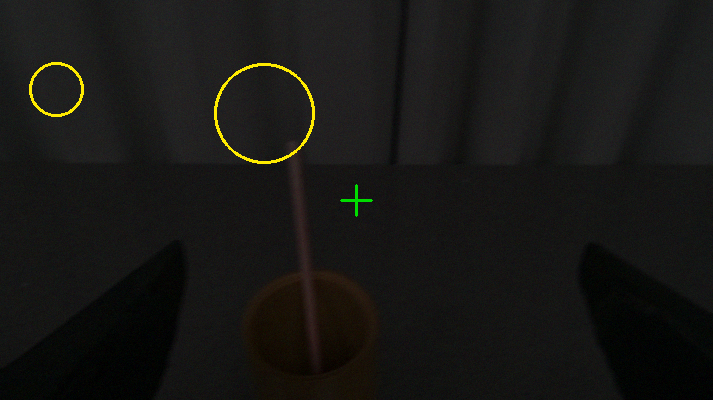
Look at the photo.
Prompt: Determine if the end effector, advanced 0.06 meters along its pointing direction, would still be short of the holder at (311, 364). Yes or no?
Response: Yes

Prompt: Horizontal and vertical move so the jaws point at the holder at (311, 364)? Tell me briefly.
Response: Just 0.025 meters left and 0.233 meters down.

